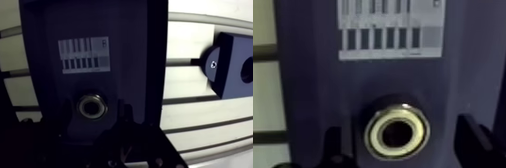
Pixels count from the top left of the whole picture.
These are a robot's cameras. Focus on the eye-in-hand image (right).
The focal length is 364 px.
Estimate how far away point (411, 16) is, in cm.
16.2
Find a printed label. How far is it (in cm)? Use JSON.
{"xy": [391, 22], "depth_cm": 16.3}
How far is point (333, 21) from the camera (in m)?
0.161
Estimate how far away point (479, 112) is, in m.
0.191
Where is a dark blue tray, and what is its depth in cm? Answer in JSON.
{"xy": [312, 15], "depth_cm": 15.9}
